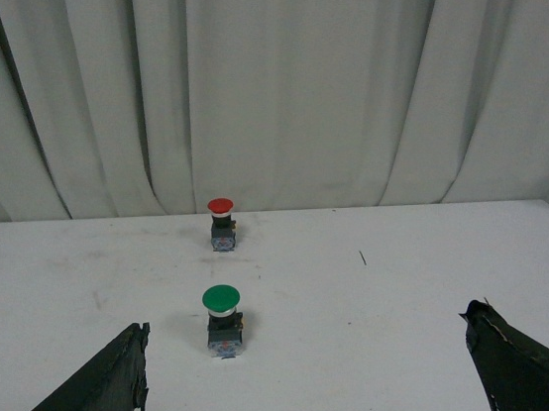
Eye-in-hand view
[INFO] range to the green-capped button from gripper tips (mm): 313
